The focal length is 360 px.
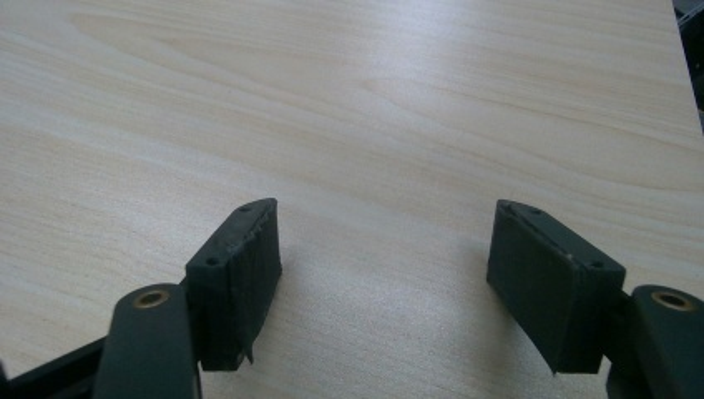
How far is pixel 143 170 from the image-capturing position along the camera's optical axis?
0.419ft

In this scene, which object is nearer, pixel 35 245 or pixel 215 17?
pixel 35 245

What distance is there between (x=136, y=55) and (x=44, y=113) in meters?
0.044

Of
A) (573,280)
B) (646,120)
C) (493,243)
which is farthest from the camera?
(646,120)

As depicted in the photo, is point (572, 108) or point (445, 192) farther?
point (572, 108)

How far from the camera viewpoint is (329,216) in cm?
11.9

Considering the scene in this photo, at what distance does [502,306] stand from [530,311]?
0.104 feet

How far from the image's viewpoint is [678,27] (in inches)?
6.84

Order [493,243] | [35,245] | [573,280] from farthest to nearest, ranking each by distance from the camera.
[35,245] > [493,243] > [573,280]

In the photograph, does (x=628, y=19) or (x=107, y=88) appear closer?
(x=107, y=88)

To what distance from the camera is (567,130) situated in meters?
0.139

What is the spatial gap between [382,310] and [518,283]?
0.131 feet

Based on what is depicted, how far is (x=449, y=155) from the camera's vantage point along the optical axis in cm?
13.2

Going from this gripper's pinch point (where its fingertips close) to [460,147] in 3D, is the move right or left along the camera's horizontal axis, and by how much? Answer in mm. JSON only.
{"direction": "right", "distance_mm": 32}

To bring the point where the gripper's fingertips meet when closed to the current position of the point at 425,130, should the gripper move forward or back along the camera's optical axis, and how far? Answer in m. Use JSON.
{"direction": "forward", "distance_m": 0.026}

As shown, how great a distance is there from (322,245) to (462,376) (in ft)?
0.176

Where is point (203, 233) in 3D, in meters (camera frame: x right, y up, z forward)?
(-0.047, -0.011, 0.116)

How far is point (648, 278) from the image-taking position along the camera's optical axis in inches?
4.31

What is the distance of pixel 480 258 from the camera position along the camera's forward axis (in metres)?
0.112

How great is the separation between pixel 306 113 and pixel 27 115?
4.30 inches

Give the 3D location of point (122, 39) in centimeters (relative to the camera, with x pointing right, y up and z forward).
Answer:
(-10.5, 7.4, 16.5)

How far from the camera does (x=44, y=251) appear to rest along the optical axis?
11.2cm

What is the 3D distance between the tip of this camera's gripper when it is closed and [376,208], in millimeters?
9

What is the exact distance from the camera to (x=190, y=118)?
0.459 feet

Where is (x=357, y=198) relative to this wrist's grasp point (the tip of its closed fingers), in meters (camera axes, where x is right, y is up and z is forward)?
(-0.007, 0.007, 0.010)

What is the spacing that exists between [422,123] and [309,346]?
0.294 feet

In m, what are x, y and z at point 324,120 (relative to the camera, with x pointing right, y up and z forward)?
(-0.010, 0.030, 0.140)
